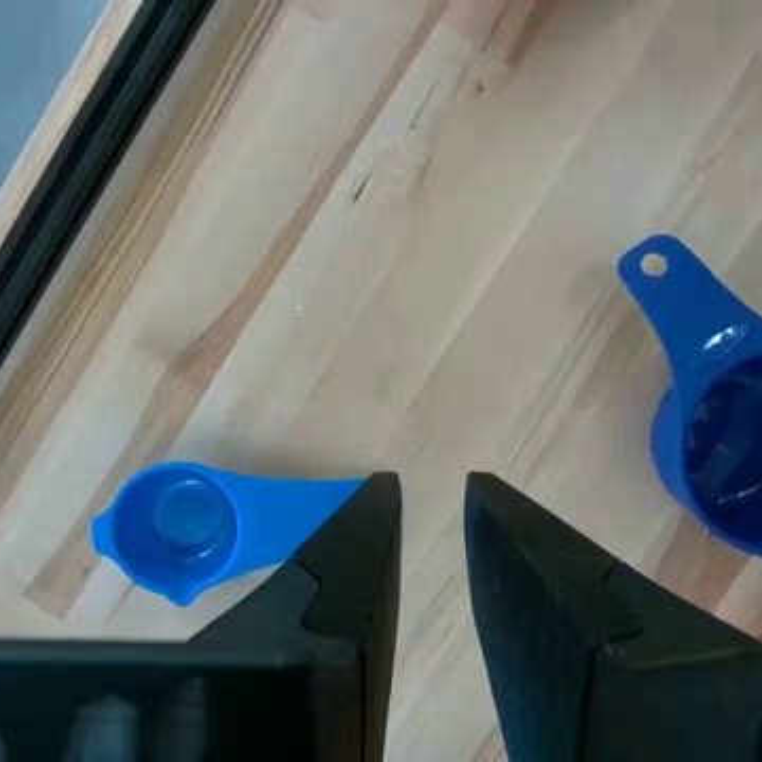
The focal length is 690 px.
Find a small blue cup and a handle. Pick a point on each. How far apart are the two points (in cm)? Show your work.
Small blue cup: pixel (200, 525), depth ~ 33.5 cm
Handle: pixel (708, 327), depth ~ 27.4 cm
Gap across the image ~ 23.8 cm
Depth gap = 33.5 - 27.4 = 6.1 cm
Total distance = sqrt(gap across the image**2 + depth gap**2) = sqrt(23.8**2 + 6.1**2) = 24.6 cm
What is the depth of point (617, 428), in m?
0.33
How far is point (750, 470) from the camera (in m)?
0.32
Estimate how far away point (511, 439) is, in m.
0.33
